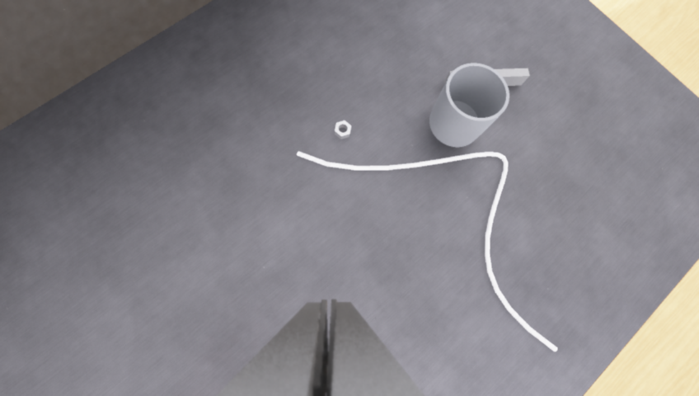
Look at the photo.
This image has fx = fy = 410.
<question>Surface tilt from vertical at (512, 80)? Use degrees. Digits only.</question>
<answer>1</answer>
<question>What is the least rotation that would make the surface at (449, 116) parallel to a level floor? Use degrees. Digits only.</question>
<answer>89</answer>
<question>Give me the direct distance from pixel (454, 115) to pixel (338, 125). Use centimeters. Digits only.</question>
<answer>12.0</answer>
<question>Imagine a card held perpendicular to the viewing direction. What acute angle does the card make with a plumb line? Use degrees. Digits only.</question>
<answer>74</answer>
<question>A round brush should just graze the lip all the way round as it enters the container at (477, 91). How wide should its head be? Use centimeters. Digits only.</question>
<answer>5.6</answer>
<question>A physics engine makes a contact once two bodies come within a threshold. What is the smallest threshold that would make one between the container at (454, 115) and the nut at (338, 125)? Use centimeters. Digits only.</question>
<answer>8.7</answer>
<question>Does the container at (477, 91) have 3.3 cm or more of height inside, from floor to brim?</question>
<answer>yes</answer>
